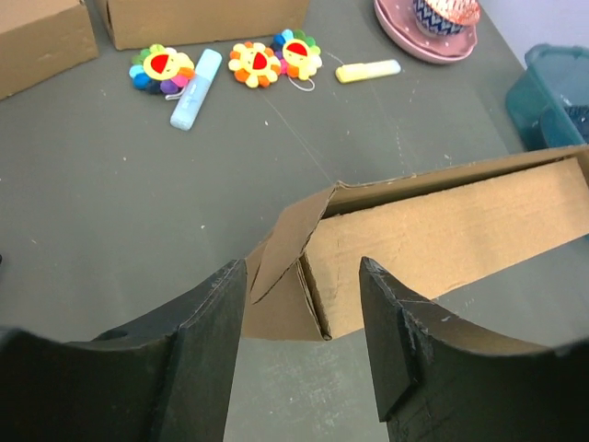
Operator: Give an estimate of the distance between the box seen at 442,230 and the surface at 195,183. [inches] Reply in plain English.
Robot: Measured in 3D, the distance from the box seen at 442,230 to the surface at 195,183 is 10.2in.
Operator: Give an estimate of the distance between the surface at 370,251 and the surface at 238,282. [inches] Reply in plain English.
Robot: Measured in 3D, the distance from the surface at 370,251 to the surface at 238,282 is 3.5in.
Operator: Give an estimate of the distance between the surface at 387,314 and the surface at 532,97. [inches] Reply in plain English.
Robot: Measured in 3D, the distance from the surface at 387,314 to the surface at 532,97 is 25.2in.
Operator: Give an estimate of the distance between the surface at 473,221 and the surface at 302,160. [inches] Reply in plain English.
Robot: Measured in 3D, the distance from the surface at 473,221 to the surface at 302,160 is 9.7in.
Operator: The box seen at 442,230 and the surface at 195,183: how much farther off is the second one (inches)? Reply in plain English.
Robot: Taking the box seen at 442,230 as the reference, the surface at 195,183 is farther away by 6.4in.
